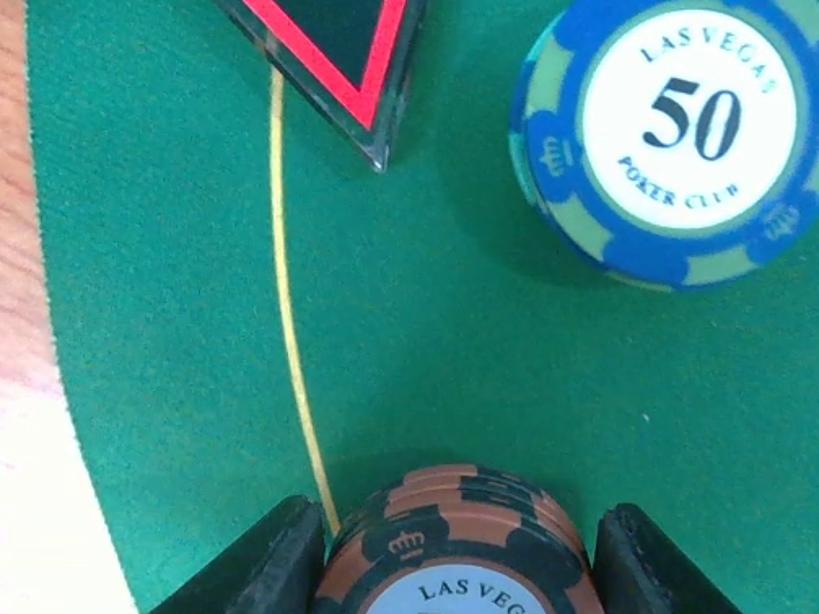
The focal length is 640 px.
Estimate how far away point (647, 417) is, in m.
0.10
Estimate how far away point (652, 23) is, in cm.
7.4
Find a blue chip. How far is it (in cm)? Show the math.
Pixel: (681, 126)
Edge pixels: (575, 2), (804, 232)
Apparent size = √((804 - 575)² + (232 - 2)²) = 325 px
True size ≈ 3.9 cm
Depth = focal length × true size / apparent size = 640 × 3.9 / 325 = 7.7 cm
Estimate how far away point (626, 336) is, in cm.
9.8
